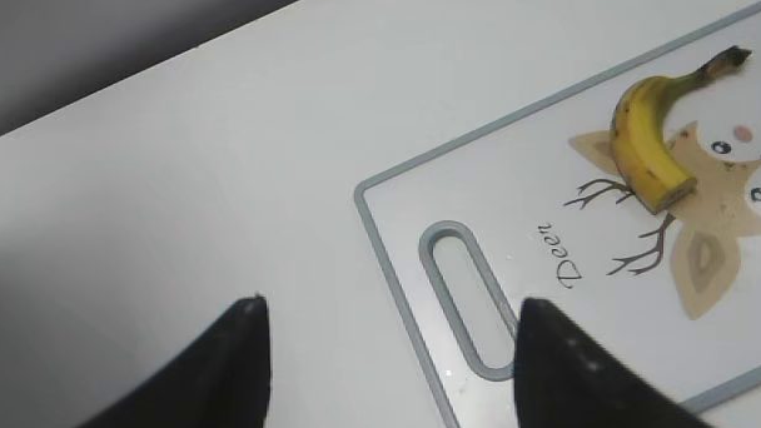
Moving sideways, through which edge could the banana at (648, 169) leave the frame after the shorter trip: right or left?
A) right
B) left
=> A) right
Should a stitched panorama frame go on the left or right edge to reveal more space on the banana at (648, 169)'s side of the gripper?
A) left
B) right
=> B) right
